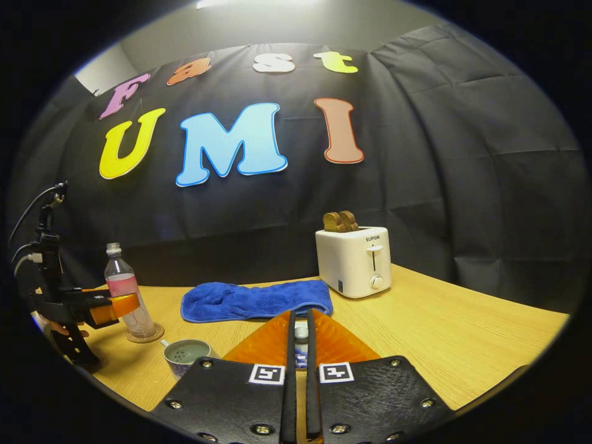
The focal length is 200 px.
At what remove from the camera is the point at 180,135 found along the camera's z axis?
0.596 meters

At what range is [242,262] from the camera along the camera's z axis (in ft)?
2.044

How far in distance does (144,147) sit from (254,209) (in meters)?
0.536

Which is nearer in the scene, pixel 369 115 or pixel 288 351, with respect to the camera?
pixel 288 351

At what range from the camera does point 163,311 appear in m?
0.373

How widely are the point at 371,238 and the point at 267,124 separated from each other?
578 mm

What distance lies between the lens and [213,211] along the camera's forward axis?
0.610 m

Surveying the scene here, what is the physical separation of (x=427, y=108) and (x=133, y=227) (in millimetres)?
1210

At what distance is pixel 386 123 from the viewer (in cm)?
68.4

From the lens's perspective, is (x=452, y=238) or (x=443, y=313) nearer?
(x=443, y=313)

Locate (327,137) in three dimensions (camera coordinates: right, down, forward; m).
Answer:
(0.116, -0.364, 0.680)

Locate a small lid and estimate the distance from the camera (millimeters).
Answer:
(301, 333), 103 millimeters

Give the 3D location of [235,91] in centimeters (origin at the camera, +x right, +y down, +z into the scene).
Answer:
(-26.5, -64.2, 65.1)

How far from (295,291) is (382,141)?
717 millimetres

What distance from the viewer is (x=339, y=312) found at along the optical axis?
35.8 cm

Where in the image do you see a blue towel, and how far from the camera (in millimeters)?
(254,301), 417 millimeters

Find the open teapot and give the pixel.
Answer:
(185, 354)

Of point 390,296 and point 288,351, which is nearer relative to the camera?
point 288,351

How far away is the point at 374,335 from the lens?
25.2 centimetres

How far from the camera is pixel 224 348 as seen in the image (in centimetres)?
24.6
